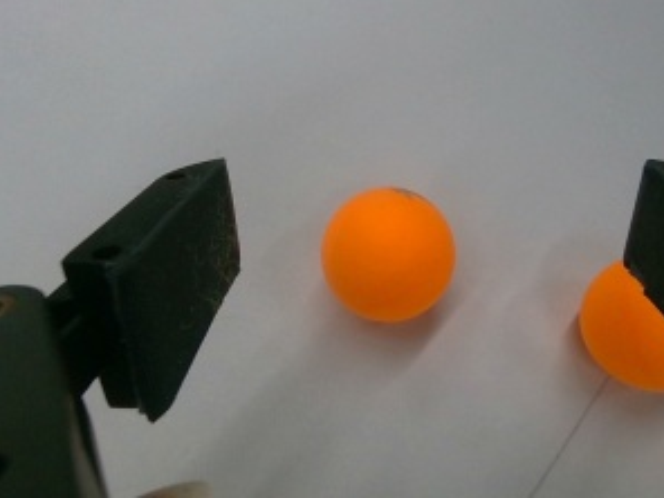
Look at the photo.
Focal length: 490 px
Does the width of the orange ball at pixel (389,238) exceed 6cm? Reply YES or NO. NO
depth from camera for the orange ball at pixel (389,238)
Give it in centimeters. 12.9
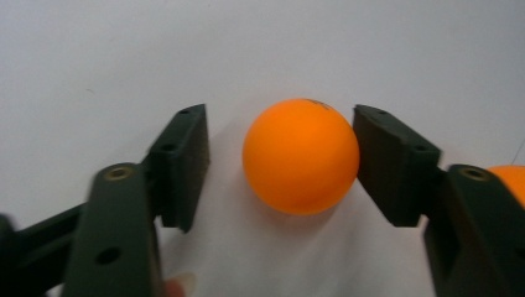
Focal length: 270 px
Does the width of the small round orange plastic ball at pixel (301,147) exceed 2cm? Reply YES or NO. YES
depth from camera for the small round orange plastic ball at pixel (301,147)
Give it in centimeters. 7.6
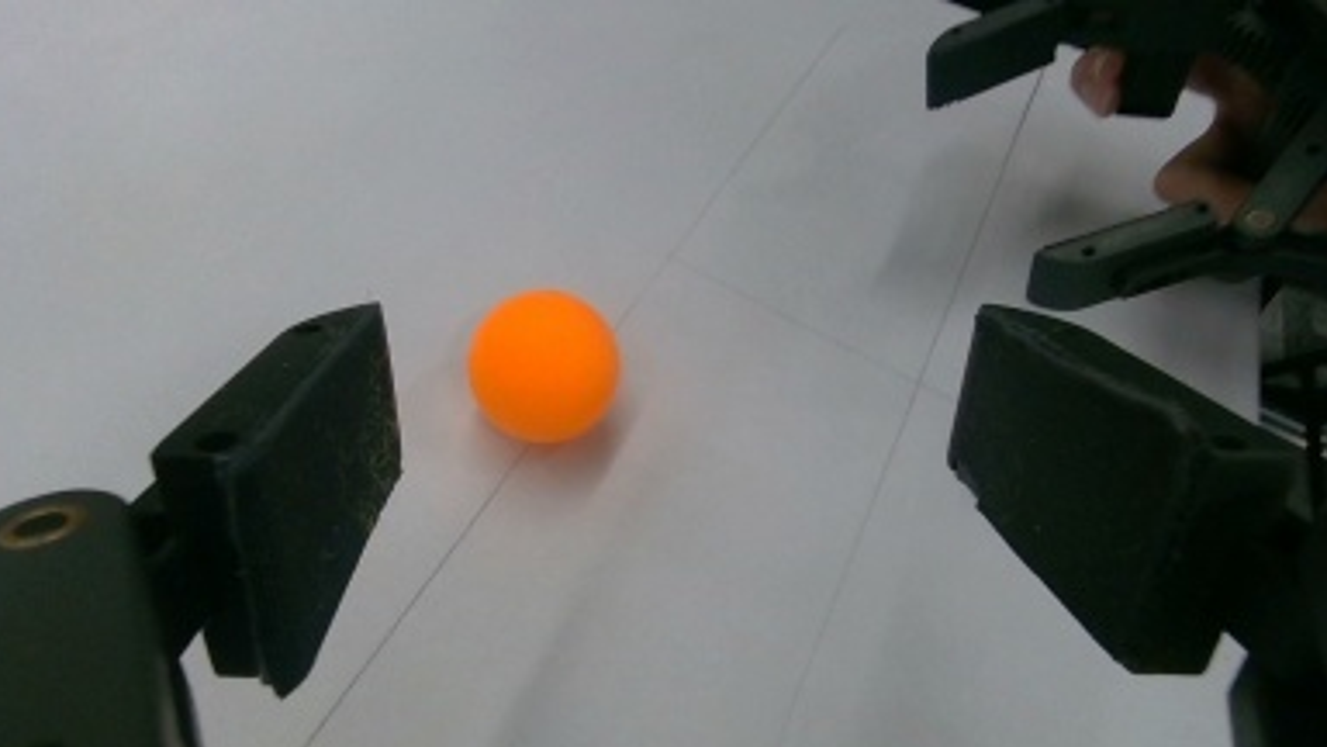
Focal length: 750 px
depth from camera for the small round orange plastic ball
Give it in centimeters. 18.2
